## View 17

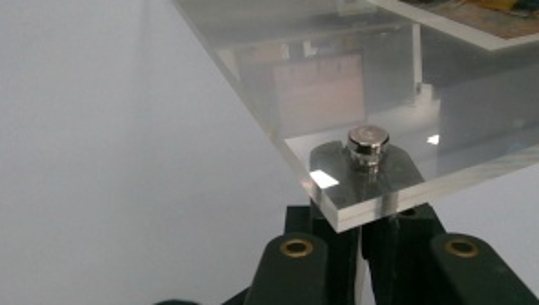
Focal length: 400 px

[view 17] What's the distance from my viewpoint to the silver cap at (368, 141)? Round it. around 8 cm
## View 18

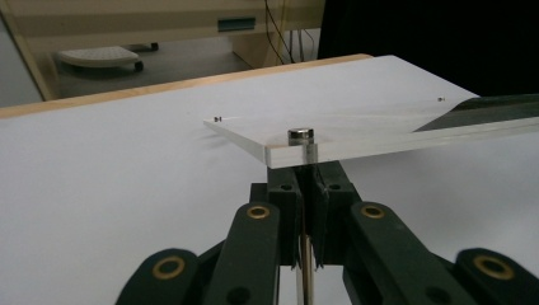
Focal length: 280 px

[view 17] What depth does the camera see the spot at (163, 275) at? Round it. around 13 cm
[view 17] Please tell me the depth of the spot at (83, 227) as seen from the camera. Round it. around 14 cm
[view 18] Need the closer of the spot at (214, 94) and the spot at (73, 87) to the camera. the spot at (214, 94)
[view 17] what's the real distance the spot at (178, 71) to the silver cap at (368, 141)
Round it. around 14 cm
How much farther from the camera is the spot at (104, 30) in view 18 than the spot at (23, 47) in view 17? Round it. 90 cm
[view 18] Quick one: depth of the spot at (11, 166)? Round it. around 25 cm
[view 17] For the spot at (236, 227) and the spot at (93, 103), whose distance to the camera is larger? the spot at (93, 103)
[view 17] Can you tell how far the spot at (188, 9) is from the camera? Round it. around 21 cm
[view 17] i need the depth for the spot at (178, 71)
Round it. around 20 cm
